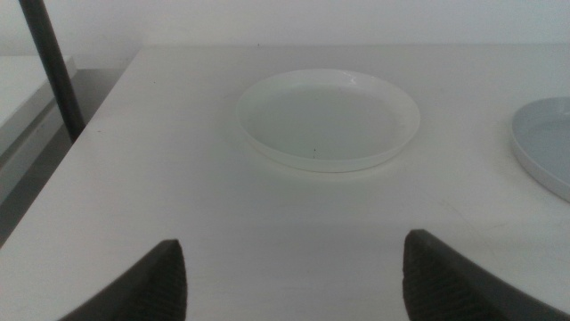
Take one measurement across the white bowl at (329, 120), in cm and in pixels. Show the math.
Real size ≈ 17.7 cm
Edges: (239, 120), (419, 120)
Size in the image = 419 - 239 = 180 px
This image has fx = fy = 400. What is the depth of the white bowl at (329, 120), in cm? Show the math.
Depth = focal length · real size / size in the image = 400 · 17.7 / 180 = 39.3 cm
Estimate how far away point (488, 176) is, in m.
0.346
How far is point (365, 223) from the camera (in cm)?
30.3
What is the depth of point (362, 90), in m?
0.467
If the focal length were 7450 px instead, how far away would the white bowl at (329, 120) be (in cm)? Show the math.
Depth = focal length · real size / size in the image = 7450 · 17.7 / 180 = 732.6 cm
